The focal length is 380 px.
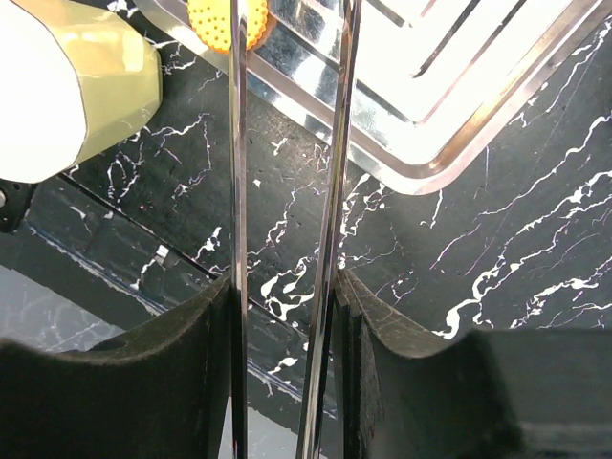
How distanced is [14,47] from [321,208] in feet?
0.674

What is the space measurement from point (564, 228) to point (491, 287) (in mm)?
72

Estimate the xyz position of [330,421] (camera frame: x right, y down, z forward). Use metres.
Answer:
(0.026, 0.207, 0.413)

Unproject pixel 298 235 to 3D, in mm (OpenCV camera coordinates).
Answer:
(-7, 2, 312)

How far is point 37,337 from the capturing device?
0.398 meters

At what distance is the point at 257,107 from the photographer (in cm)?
26.7

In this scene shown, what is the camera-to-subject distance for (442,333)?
1.131ft

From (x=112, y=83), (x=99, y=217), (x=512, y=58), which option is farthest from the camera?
(x=99, y=217)

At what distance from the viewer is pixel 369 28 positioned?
0.780 feet

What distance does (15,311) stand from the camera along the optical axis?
1.256 feet

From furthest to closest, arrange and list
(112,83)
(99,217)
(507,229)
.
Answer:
(99,217) → (507,229) → (112,83)

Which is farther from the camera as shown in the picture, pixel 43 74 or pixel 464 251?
pixel 464 251

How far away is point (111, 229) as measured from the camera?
1.075 ft

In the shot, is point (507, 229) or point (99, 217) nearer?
point (507, 229)

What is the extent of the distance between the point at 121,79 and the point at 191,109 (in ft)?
0.260

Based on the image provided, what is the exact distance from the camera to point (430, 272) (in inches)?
12.46

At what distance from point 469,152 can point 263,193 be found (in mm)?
154

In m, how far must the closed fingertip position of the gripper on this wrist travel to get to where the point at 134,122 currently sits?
0.146

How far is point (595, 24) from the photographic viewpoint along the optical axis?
226 mm

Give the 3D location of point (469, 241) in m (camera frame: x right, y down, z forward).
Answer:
(0.131, 0.007, 0.300)

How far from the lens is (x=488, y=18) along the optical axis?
23.0cm

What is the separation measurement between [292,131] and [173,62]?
0.094m

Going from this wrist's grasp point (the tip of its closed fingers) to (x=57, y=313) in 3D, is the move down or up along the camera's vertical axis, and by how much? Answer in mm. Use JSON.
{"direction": "down", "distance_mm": 65}

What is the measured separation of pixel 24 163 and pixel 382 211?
0.748 feet

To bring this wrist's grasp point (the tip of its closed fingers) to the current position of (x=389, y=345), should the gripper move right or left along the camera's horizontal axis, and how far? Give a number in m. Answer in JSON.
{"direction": "right", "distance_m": 0.024}

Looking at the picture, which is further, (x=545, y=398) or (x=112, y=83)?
(x=112, y=83)

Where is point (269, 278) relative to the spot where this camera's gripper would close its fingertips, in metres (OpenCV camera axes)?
(-0.025, 0.024, 0.185)
